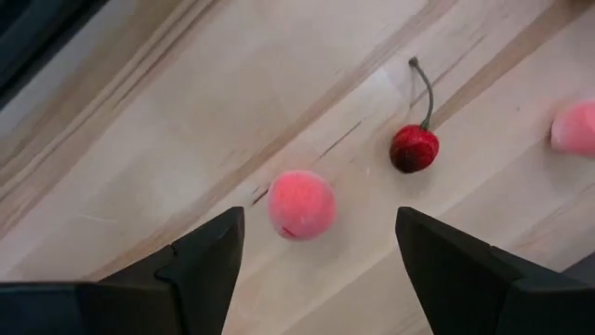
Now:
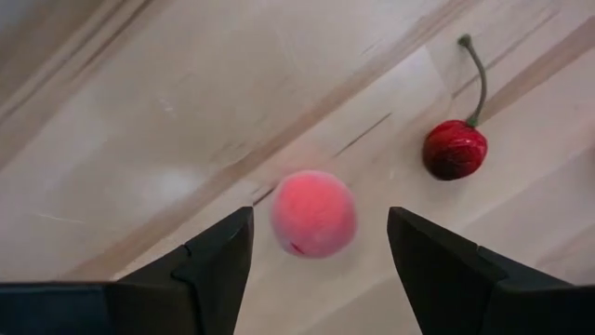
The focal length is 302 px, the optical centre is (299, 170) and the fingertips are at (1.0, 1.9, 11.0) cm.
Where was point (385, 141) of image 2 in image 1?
[358, 144]
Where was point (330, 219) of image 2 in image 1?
[315, 209]
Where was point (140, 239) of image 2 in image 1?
[162, 235]
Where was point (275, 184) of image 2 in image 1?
[270, 183]
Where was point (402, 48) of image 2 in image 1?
[364, 70]
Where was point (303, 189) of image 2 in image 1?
[291, 182]
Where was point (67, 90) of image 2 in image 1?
[114, 113]
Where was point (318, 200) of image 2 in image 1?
[304, 194]
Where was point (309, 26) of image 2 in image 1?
[290, 58]
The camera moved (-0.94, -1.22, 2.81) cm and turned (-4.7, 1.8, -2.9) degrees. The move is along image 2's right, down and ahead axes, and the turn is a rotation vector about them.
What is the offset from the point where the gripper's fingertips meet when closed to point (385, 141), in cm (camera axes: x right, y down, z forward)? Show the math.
In image 1: (358, 144)
Lens distortion: small
With the camera's turn undone = (358, 144) rotated by (4.7, -1.8, 2.9) degrees = (351, 122)
Disparity in x = 351 - 385 = -34 px
Pixels from centre = 351 - 299 = 52 px
Depth = (focal length × move right - pixels from centre × move ahead) / disparity = (302 × (-0.94) - 52 × 2.81) / (-34) = (-283.88 - 146.12) / (-34) = -430 / (-34) = 12.6 cm
Right of the camera = (x - centre x) × depth / focal length = (385 - 299) × 12.6 / 302 = 3.6 cm
Down from the camera = (y - centre y) × depth / focal length = (141 - 170) × 12.6 / 302 = -1.2 cm
Offset = (right, down, depth) - fingertips = (3.6, -1.2, 12.6) - (1.0, 1.9, 11.0) = (2.6, -3.1, 1.6) cm
Would the fingertips close on that exact spot? no
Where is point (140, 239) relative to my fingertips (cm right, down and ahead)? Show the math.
In image 1: (162, 235)
Lens distortion: small
With the camera's turn undone = (162, 235) rotated by (4.7, -1.8, 2.9) degrees = (150, 203)
Disparity in y = 203 - 239 = -36 px
Pixels from centre = 203 - 170 = 33 px
Depth = (focal length × move down - pixels from centre × move ahead) / disparity = (302 × (-1.22) - 33 × 2.81) / (-36) = (-368.44 - 92.73) / (-36) = -461.17 / (-36) = 12.8 cm
Right of the camera = (x - centre x) × depth / focal length = (140 - 299) × 12.8 / 302 = -6.7 cm
Down from the camera = (y - centre y) × depth / focal length = (239 - 170) × 12.8 / 302 = 2.9 cm
Offset = (right, down, depth) - fingertips = (-6.7, 2.9, 12.8) - (1.0, 1.9, 11.0) = (-7.7, 1.0, 1.8) cm
Would the fingertips close on that exact spot? no
